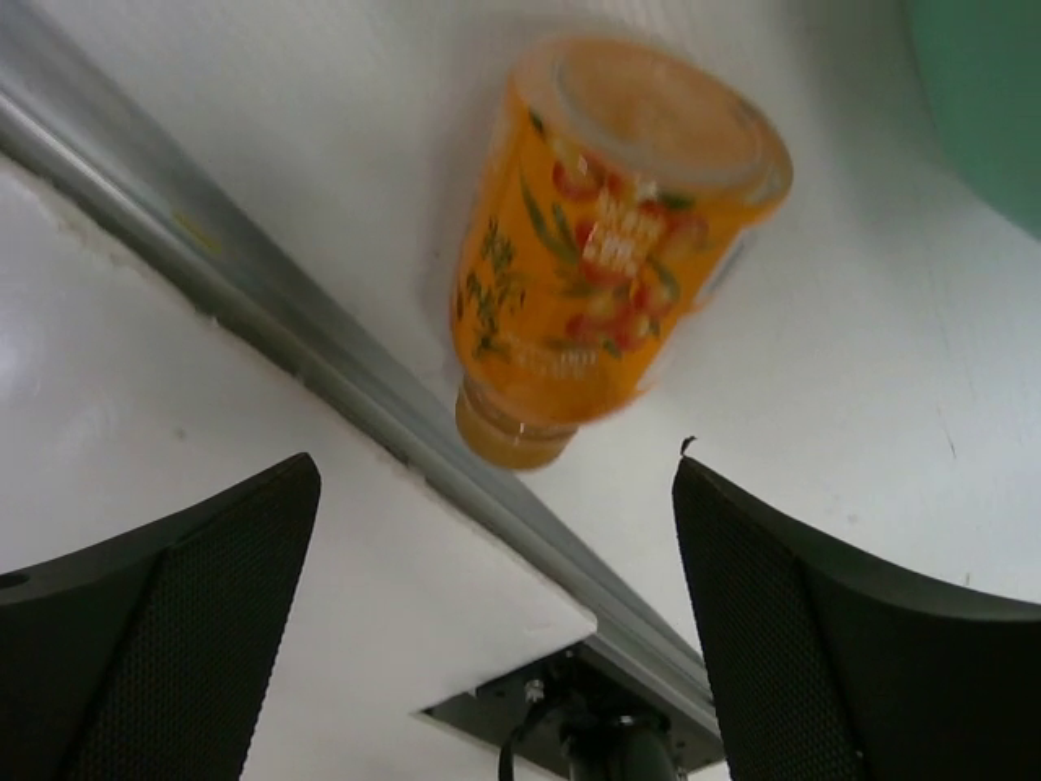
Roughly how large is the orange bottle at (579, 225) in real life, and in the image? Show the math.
True size ≈ 10.3 cm
Endpoints: (460, 387), (696, 68)
Size in the image = sqrt((696 - 460)^2 + (387 - 68)^2) = 397 px
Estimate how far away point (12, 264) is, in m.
0.18
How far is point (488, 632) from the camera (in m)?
0.32
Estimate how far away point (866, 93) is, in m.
0.17
